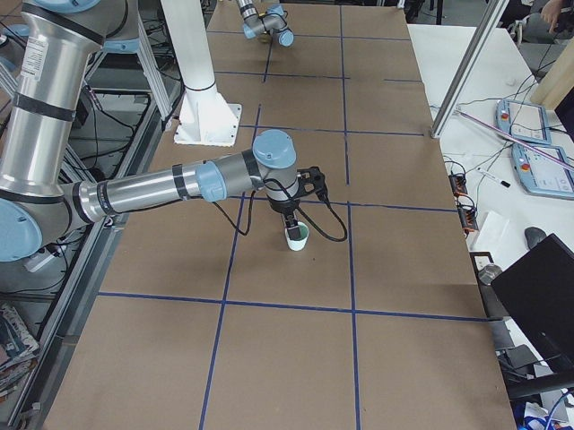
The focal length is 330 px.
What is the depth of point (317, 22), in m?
2.043
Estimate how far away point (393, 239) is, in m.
1.152
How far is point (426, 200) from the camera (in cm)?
125.1
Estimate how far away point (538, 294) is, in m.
0.829
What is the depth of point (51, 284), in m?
1.814
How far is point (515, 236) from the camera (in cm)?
127.9
